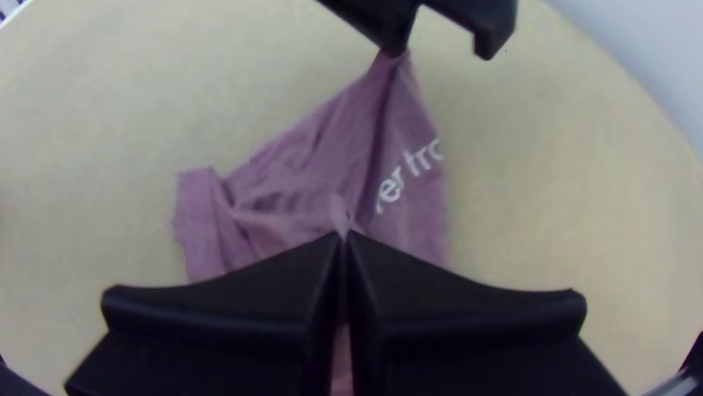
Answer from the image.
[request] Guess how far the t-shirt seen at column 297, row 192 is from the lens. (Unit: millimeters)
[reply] 209
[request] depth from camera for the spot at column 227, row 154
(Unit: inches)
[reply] 9.0
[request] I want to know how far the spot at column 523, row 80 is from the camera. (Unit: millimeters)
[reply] 285
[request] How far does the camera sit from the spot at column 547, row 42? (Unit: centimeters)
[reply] 31.2
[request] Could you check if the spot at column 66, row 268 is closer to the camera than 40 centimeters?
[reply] Yes
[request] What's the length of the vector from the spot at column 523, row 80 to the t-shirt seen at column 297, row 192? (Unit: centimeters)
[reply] 23.8
